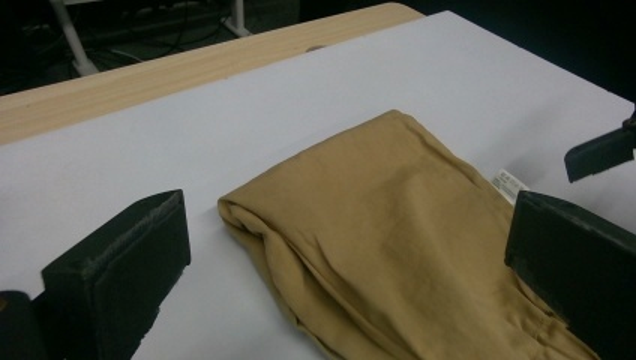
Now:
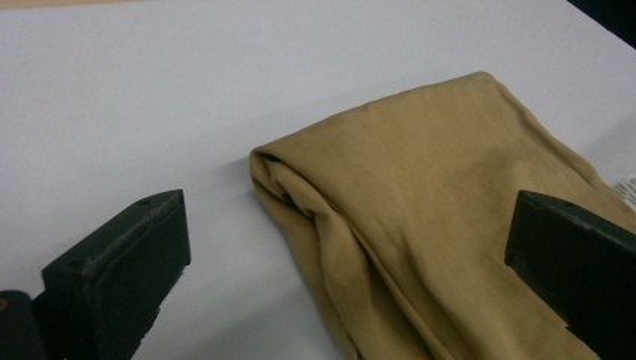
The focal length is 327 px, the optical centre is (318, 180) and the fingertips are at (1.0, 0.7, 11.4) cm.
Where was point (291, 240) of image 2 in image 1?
[251, 254]
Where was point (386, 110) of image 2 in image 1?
[314, 154]
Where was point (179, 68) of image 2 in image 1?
[166, 149]
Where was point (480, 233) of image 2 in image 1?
[382, 230]
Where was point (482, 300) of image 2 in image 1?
[380, 275]
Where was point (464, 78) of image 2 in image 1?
[376, 119]
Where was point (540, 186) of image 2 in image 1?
[432, 190]
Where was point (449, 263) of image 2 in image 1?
[358, 254]
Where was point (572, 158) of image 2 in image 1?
[459, 164]
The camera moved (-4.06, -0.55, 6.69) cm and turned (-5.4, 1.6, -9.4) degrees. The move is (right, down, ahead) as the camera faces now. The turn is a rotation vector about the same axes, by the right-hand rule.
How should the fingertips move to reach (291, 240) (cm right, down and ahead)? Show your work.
In image 1: (251, 254)
Lens distortion: small
Without the rotation = (251, 254) rotated by (5.4, -1.6, 9.4) degrees = (234, 210)
Disparity in x = 234 - 291 = -57 px
Pixels from centre = 234 - 318 = -84 px
Depth = (focal length * move right - pixels from centre * move ahead) / disparity = (327 * (-4.06) - (-84) * 6.69) / (-57) = (-1327.62 - (-561.96)) / (-57) = -765.66 / (-57) = 13.4 cm
Right of the camera = (x - centre x) * depth / focal length = (291 - 318) * 13.4 / 327 = -1.1 cm
Down from the camera = (y - centre y) * depth / focal length = (240 - 180) * 13.4 / 327 = 2.5 cm
From the fingertips = (right, down, depth) - fingertips = (-1.1, 2.5, 13.4) - (1.0, 0.7, 11.4) = (-2.1, 1.8, 2.0) cm
Between the fingers? no
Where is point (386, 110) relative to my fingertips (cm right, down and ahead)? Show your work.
In image 1: (314, 154)
Lens distortion: small
Without the rotation = (314, 154) rotated by (5.4, -1.6, 9.4) degrees = (312, 122)
Disparity in x = 312 - 386 = -74 px
Pixels from centre = 312 - 318 = -6 px
Depth = (focal length * move right - pixels from centre * move ahead) / disparity = (327 * (-4.06) - (-6) * 6.69) / (-74) = (-1327.62 - (-40.14)) / (-74) = -1287.48 / (-74) = 17.4 cm
Right of the camera = (x - centre x) * depth / focal length = (386 - 318) * 17.4 / 327 = 3.6 cm
Down from the camera = (y - centre y) * depth / focal length = (110 - 180) * 17.4 / 327 = -3.7 cm
From the fingertips = (right, down, depth) - fingertips = (3.6, -3.7, 17.4) - (1.0, 0.7, 11.4) = (2.6, -4.4, 6.0) cm
Between the fingers? no
